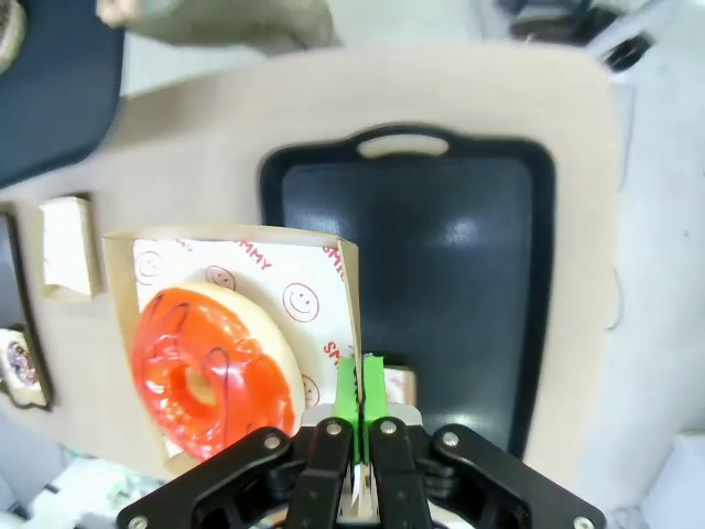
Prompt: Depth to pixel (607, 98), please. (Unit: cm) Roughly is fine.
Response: Looks like 32cm.

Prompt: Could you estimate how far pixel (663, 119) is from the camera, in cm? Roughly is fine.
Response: The camera is 94cm from pixel (663, 119).

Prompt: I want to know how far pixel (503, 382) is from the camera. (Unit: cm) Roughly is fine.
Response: 41cm.

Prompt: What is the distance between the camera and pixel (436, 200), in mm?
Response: It's roughly 375mm from the lens.

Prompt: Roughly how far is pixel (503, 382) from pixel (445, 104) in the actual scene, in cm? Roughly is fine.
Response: Somewhere around 30cm.

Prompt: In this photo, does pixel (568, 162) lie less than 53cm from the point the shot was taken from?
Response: Yes.

